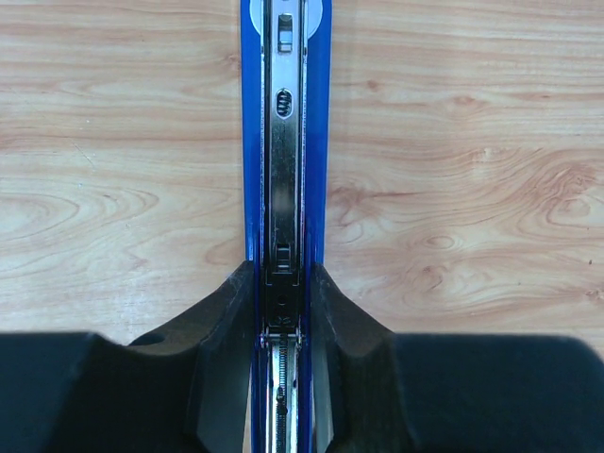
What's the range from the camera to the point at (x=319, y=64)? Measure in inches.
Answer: 5.4
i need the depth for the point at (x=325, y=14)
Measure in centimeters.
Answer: 13.5
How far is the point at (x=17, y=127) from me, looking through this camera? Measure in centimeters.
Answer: 14.5
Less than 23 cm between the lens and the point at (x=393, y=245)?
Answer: Yep
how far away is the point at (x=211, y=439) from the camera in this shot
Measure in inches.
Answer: 2.9
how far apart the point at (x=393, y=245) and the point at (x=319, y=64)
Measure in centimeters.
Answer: 8.6
